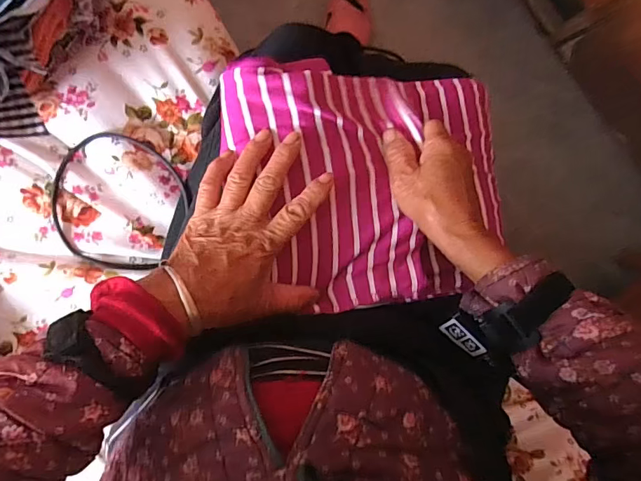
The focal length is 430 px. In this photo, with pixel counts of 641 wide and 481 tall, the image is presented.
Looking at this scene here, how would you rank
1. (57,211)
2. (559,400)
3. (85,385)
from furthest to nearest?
(57,211) > (559,400) > (85,385)

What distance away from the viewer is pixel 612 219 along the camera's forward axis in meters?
0.961

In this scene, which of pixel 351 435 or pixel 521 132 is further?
pixel 521 132

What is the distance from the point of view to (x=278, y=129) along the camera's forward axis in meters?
0.365

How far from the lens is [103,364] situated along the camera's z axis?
0.883 feet

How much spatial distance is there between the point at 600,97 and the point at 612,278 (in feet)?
1.332

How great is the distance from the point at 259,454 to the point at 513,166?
101.1cm

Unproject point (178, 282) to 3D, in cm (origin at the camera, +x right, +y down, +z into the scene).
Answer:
(-10.1, 3.0, 30.6)

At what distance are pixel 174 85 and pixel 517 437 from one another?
1.766 feet

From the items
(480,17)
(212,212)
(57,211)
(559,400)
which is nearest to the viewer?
(559,400)

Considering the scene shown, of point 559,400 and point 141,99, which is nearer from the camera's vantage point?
point 559,400

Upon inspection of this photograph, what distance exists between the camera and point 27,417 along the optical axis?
24.3cm

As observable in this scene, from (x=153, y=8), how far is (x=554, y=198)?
3.162 ft

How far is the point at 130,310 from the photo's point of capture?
0.940 feet

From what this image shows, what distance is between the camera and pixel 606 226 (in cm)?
97.7

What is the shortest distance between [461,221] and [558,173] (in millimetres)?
827

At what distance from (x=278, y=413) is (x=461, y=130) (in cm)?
31.0

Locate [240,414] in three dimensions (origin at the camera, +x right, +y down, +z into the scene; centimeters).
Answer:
(-5.3, 11.5, 28.5)

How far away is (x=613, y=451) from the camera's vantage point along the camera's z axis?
0.265 metres

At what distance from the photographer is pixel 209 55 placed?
0.450 meters

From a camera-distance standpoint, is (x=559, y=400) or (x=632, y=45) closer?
(x=559, y=400)

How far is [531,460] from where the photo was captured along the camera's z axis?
48.0 centimetres

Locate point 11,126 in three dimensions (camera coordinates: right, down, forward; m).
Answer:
(-0.270, -0.100, 0.377)
